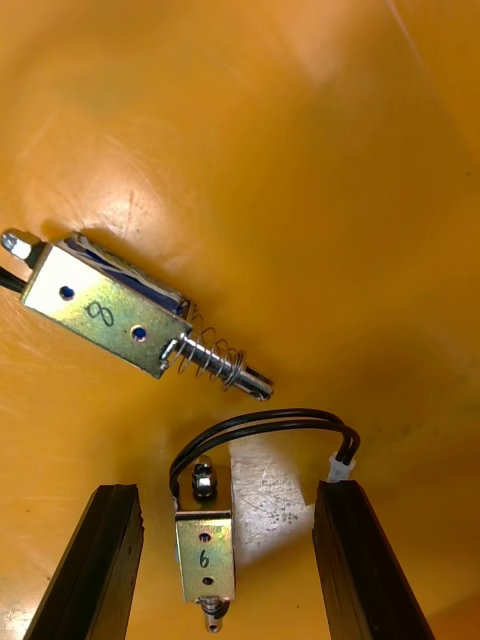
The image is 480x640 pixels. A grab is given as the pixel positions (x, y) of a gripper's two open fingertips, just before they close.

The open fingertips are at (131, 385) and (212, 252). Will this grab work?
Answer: Yes

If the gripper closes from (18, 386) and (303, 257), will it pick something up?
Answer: Yes

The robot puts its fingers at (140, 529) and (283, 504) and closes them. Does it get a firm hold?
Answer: Yes

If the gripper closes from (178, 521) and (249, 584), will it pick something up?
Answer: No

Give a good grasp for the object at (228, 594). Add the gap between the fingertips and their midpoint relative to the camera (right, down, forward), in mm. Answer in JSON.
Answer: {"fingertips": [[148, 559], [282, 541]], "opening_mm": 38, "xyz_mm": [-4, 66, 108]}

